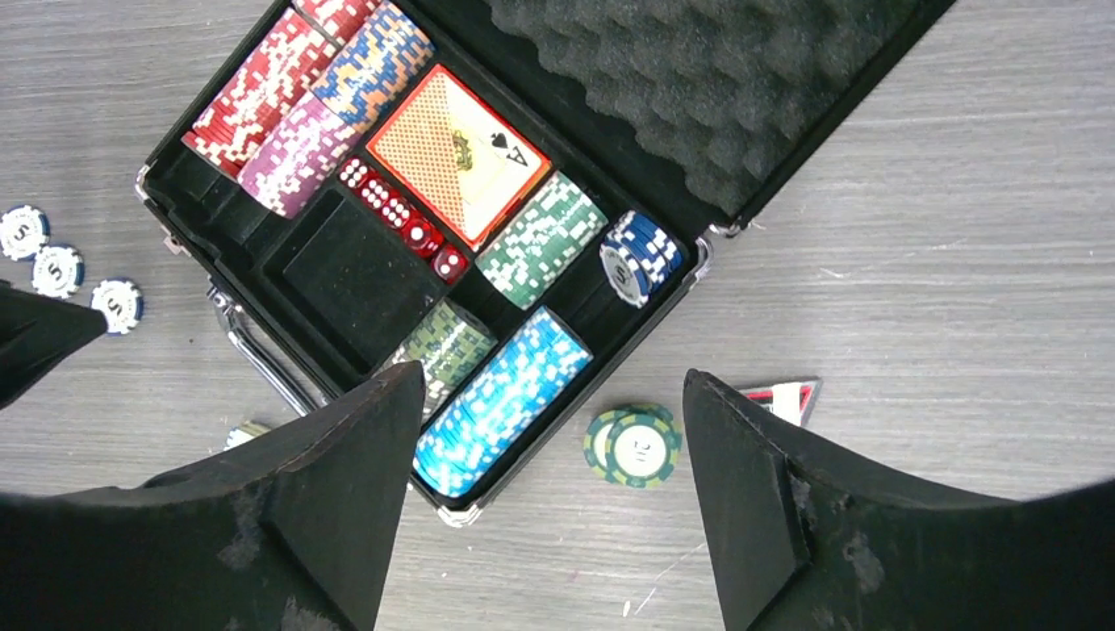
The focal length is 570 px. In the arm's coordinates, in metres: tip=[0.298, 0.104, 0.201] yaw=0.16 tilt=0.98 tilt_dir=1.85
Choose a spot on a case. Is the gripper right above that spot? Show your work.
Case: pixel (314, 275)
Going straight down, the gripper lands at: (606, 373)
Gap right in the image ≈ -0.185 m
Gap up in the image ≈ 0.060 m
Image right, in the arm's axes = (cos(yaw), sin(yaw)) = (cos(0.16), sin(0.16)) = (0.987, 0.159)
Image up, in the arm's axes = (-sin(yaw), cos(yaw)) = (-0.159, 0.987)
Move = gap right × image right + gap up × image up = -0.185 × (0.987, 0.159) + 0.060 × (-0.159, 0.987) = (-0.192, 0.030) m
Target = tip + move = (0.298, 0.104) + (-0.192, 0.030) = (0.106, 0.134) m
Distance to move = √((-0.192)² + 0.030²) = 0.194 m
Lined up (within 0.02 m)? 0.194 ≥ 0.02, so no
